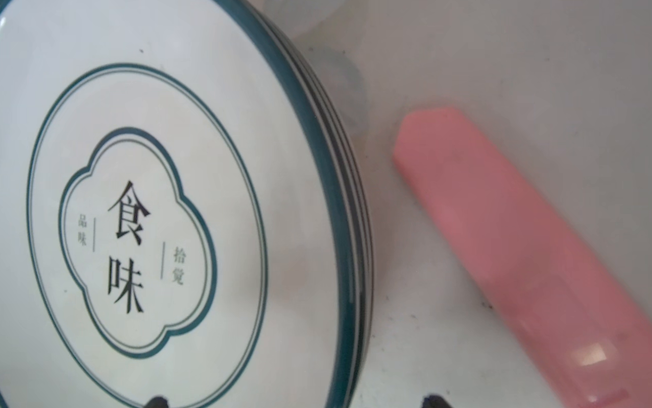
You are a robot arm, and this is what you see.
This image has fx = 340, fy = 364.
Would the plates at pixel (x=154, y=213) be more than 5.4 centimetres from the camera in this shot?

yes

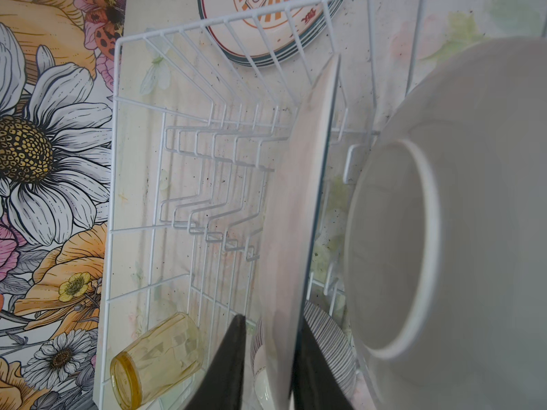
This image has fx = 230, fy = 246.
Would the spot at pixel (x=502, y=194) be more than 3 centimetres from the camera in this shot?

yes

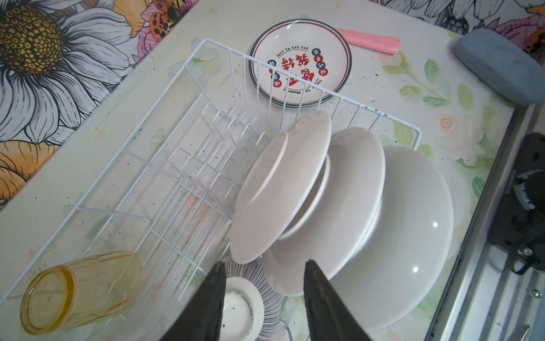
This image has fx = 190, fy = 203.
Would the yellow tumbler at pixel (x=79, y=290) be more than 10 centimetres from the camera in this shot?

yes

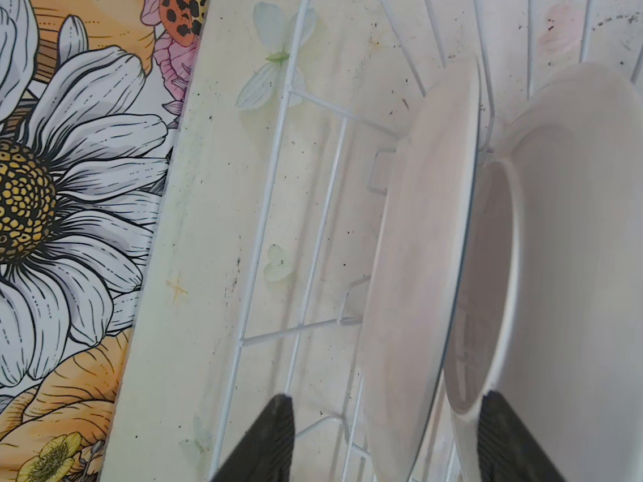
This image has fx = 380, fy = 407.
Would the spot at pixel (x=82, y=379) be more than 20 centimetres from the camera in this shot?

yes

